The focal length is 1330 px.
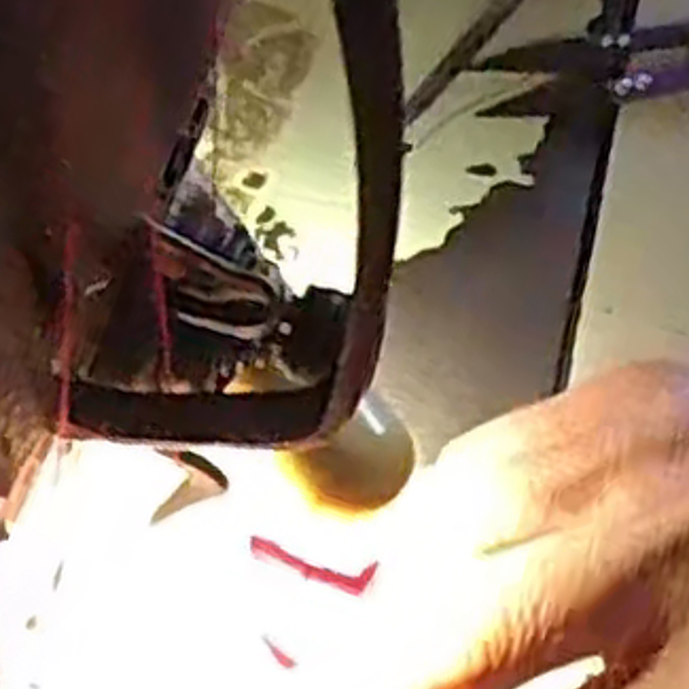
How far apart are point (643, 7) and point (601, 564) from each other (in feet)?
0.676

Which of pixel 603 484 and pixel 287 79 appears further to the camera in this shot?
pixel 287 79

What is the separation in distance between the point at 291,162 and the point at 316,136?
0.012 meters

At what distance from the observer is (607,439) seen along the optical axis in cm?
23.4

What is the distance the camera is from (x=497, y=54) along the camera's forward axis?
35.7cm

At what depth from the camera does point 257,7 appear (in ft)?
1.214

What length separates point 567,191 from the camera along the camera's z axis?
0.334 m

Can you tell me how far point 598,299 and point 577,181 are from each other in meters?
0.035

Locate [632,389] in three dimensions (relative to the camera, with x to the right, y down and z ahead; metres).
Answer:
(0.053, 0.008, 0.247)

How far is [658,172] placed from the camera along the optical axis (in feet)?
1.104

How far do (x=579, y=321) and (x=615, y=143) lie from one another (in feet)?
0.176

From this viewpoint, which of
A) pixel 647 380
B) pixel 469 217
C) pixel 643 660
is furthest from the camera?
pixel 469 217

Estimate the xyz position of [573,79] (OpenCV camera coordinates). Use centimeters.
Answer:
(6.1, -7.0, 34.9)

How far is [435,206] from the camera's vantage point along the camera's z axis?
1.093ft

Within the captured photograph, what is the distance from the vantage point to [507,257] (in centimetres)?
32.7

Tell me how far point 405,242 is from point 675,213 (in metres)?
0.067

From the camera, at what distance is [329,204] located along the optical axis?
0.334 m

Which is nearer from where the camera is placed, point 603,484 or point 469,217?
point 603,484

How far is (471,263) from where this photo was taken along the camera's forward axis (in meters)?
0.326

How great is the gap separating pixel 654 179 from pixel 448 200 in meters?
0.052

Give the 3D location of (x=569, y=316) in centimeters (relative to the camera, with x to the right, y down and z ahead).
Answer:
(5.4, -0.7, 31.9)

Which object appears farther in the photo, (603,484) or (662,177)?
(662,177)

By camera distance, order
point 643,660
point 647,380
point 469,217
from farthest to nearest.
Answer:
point 469,217 → point 647,380 → point 643,660
